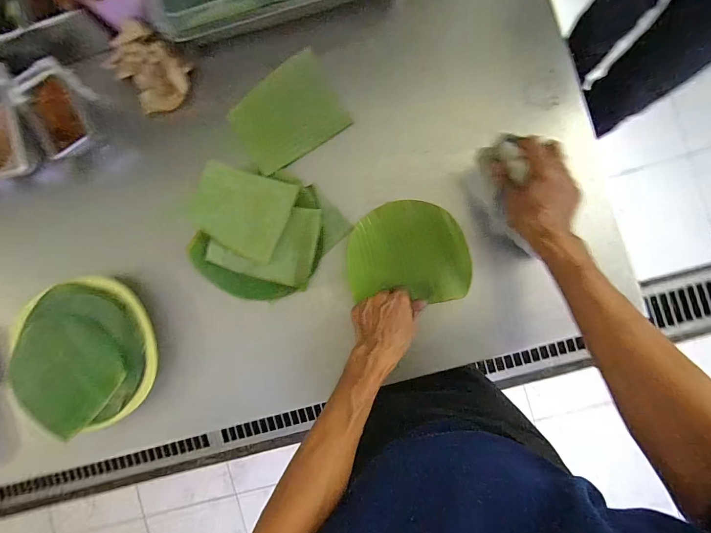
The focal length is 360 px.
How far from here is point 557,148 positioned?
0.45 metres

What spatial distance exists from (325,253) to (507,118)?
1.164 ft

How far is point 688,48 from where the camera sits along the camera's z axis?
82.8cm

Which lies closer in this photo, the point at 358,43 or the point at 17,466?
the point at 358,43

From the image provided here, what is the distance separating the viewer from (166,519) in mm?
1659

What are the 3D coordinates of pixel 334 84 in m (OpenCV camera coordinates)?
(-0.034, -0.295, 0.586)

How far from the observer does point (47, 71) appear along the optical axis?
0.53m

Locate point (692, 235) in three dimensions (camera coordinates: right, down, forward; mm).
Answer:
(1308, -119, 1403)

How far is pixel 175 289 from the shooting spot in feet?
2.07

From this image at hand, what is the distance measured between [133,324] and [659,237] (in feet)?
6.02

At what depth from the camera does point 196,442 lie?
1578 millimetres

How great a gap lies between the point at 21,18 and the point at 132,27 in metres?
0.17

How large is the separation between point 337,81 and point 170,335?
523 mm

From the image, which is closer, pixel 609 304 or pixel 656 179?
pixel 609 304

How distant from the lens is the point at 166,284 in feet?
2.06

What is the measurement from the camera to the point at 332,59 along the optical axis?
1.896ft

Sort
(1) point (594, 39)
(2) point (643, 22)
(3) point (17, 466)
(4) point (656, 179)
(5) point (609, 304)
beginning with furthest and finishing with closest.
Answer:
(4) point (656, 179) → (1) point (594, 39) → (2) point (643, 22) → (3) point (17, 466) → (5) point (609, 304)

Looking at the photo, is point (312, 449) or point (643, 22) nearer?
point (312, 449)

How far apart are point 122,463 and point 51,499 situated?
468 millimetres

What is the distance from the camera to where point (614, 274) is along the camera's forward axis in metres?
0.54

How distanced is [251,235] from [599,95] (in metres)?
1.10

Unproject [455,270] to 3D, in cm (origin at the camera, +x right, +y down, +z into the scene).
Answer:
(15.3, 0.6, 55.3)

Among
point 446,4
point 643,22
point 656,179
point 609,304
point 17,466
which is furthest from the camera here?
point 656,179
